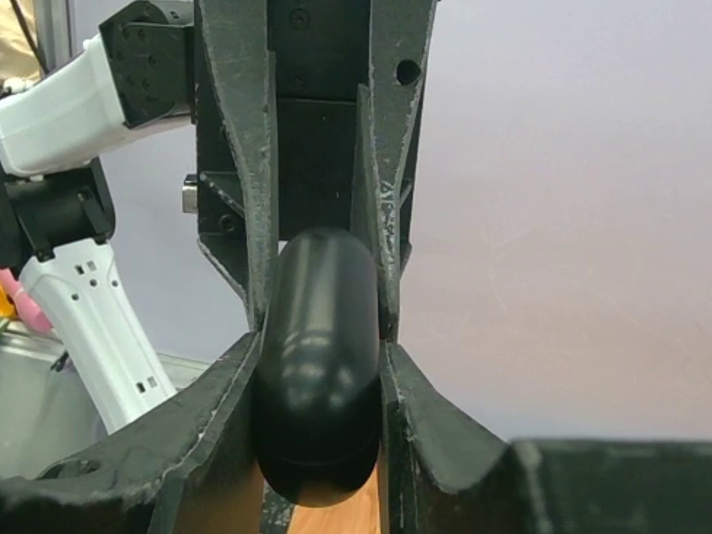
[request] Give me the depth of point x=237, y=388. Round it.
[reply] Looks like 11 cm.
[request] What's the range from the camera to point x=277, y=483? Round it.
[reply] 11 cm or so.
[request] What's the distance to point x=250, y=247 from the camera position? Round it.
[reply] I'd estimate 16 cm.
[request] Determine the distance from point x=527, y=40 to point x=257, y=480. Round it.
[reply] Close to 59 cm.
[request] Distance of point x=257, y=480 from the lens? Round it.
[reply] Maybe 11 cm.
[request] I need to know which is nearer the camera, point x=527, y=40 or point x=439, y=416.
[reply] Point x=439, y=416, by the look of it.
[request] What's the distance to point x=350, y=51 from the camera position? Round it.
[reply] It's roughly 20 cm from the lens.
